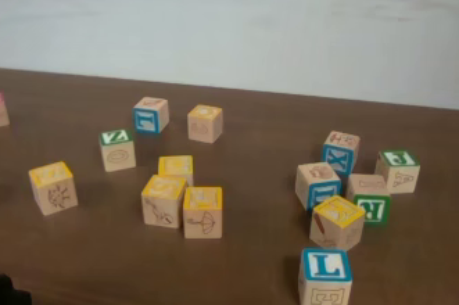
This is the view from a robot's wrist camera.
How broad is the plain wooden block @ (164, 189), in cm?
~3.3 centimeters
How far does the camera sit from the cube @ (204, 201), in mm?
~362 millimeters
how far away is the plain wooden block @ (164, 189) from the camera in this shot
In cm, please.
~37.4 centimeters
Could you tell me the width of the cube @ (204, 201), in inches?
~1.2 inches
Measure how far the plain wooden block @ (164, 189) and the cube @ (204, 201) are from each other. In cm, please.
~3.7 centimeters
